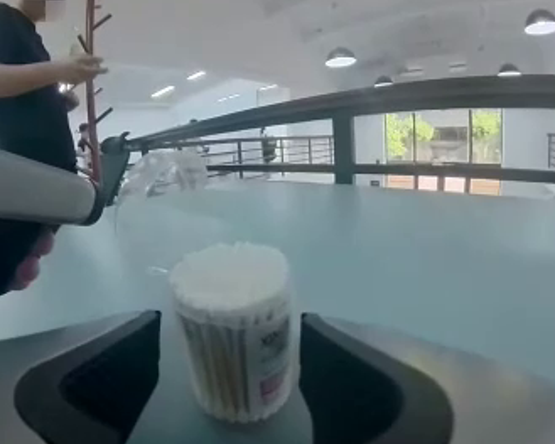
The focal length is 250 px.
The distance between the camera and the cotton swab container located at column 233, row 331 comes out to 9.0 centimeters.
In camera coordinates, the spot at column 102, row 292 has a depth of 23.3 centimeters.
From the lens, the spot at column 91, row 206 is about 10.3 centimeters away.
